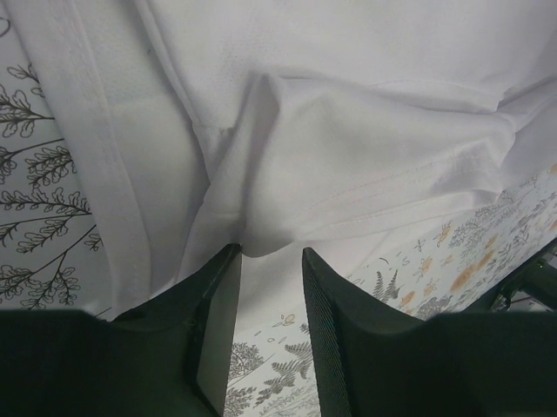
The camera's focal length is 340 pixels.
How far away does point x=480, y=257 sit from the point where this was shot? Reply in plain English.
Point x=480, y=257 sits 0.395 m from the camera.
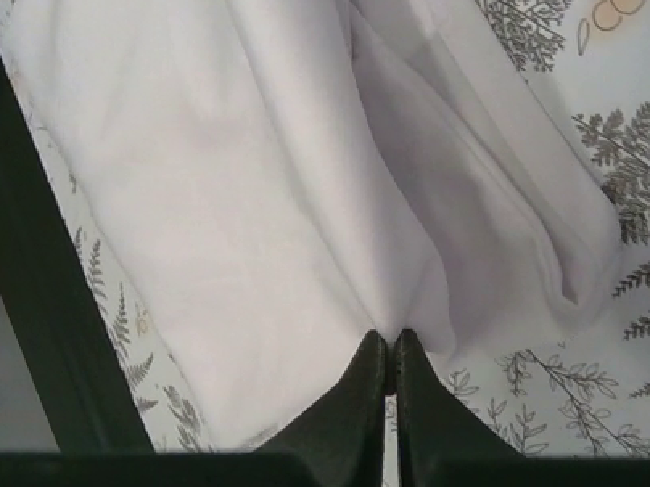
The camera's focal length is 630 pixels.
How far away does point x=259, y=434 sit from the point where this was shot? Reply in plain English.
Point x=259, y=434 sits 0.265 m from the camera.
